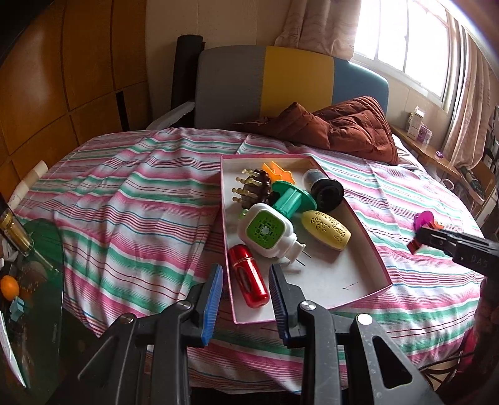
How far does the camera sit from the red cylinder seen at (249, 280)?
18.3 cm

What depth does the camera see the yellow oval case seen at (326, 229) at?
23.0 cm

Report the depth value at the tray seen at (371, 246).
21.1 cm

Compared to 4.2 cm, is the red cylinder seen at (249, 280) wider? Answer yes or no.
no

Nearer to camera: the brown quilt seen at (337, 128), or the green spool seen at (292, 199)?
the green spool

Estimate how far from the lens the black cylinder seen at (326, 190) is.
26.9 cm

